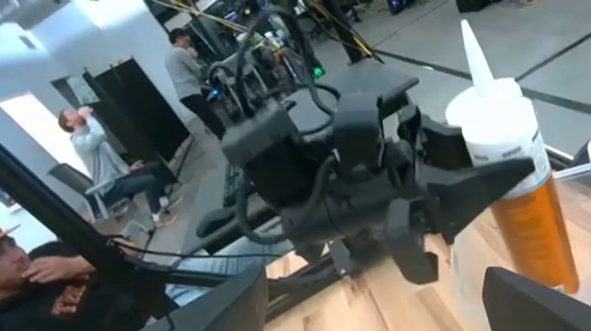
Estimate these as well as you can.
Query: how far do the fingers have to go forward to get to the sealant tube seen at (536, 233)
Use cm. Digits only.
Result: 20.2
Query: Left/right offset of the sealant tube seen at (536, 233) with respect to the end effector? Use cm.
Result: 15.2 right
